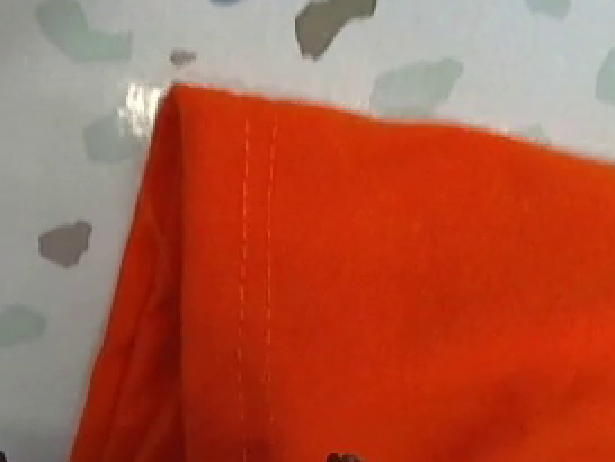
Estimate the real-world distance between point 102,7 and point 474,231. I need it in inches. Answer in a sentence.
Point 102,7 and point 474,231 are 3.4 inches apart.
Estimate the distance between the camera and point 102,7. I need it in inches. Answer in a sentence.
The image puts point 102,7 at a depth of 6.8 inches.
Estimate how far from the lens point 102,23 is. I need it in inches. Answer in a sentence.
The distance from the camera to point 102,23 is 6.8 inches.
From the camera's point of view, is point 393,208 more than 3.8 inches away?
yes
